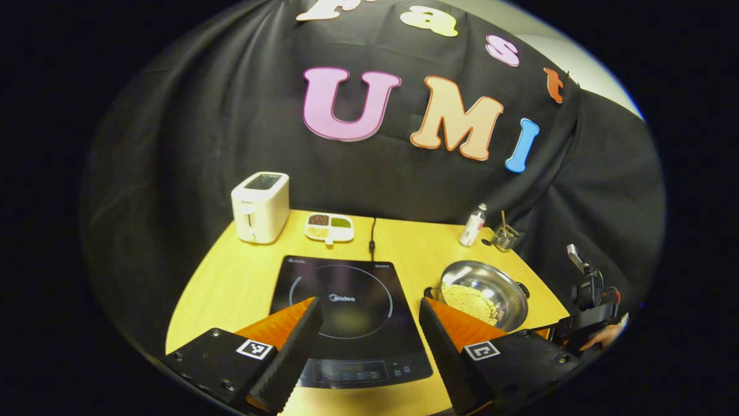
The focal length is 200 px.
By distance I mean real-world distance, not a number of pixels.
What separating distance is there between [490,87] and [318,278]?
919 millimetres

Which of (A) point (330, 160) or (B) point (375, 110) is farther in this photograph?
(A) point (330, 160)

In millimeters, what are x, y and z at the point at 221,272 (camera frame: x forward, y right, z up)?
(348, -352, -168)

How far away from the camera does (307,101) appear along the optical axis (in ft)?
1.841

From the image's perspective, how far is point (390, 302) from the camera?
358 millimetres

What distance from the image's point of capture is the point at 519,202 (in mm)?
795

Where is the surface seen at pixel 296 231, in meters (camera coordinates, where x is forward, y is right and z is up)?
(0.603, -0.234, -0.084)

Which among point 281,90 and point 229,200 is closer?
point 281,90

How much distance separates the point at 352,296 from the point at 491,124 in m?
0.779

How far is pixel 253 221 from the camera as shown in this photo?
18.04 inches

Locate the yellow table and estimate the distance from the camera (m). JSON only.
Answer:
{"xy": [234, 281], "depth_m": 0.343}

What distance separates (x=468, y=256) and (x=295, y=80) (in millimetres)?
936

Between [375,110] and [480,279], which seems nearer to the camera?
[480,279]

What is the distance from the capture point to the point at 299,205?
0.729 m

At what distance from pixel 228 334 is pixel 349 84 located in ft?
2.354

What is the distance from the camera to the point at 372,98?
0.558 m

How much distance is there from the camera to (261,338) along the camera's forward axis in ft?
0.239

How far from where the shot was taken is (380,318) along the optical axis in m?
0.312
